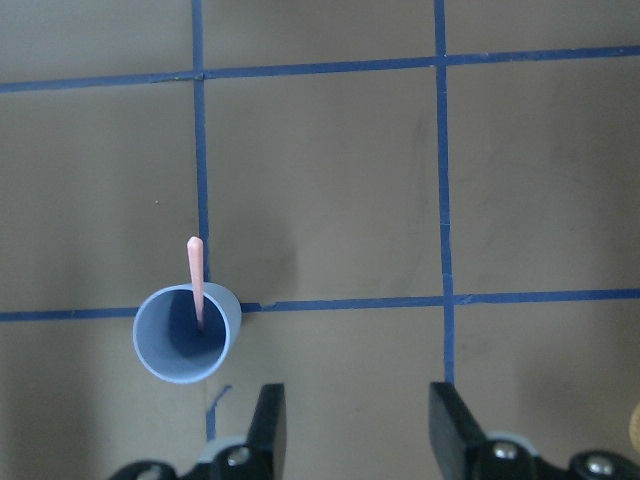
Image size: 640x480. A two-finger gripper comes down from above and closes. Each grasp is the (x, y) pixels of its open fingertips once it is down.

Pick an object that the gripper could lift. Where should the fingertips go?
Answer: [[154, 288], [240, 350]]

